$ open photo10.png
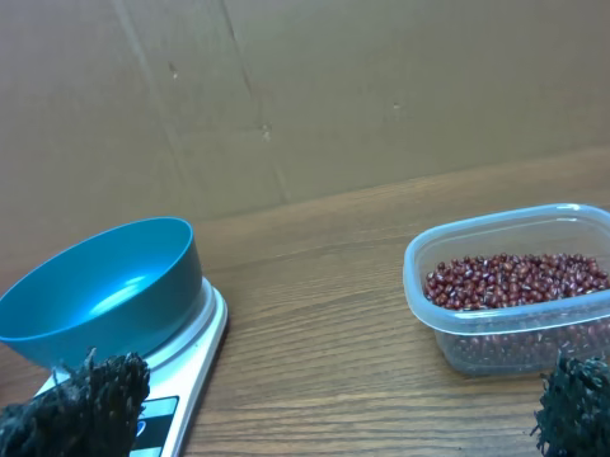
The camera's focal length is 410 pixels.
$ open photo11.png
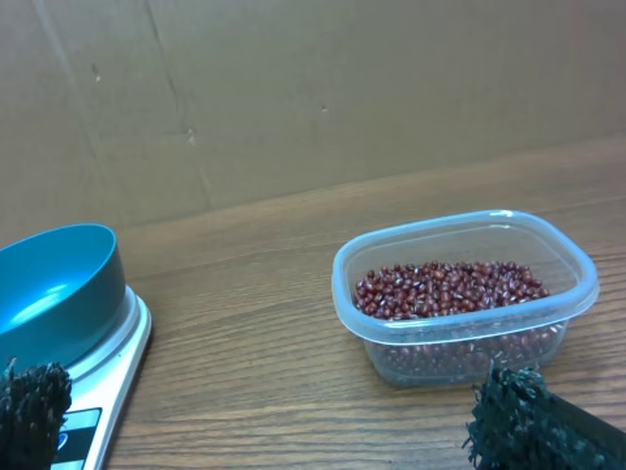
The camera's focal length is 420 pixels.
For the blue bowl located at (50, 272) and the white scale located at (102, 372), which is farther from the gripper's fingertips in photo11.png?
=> The blue bowl
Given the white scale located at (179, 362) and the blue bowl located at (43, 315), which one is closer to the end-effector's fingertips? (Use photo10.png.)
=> The white scale
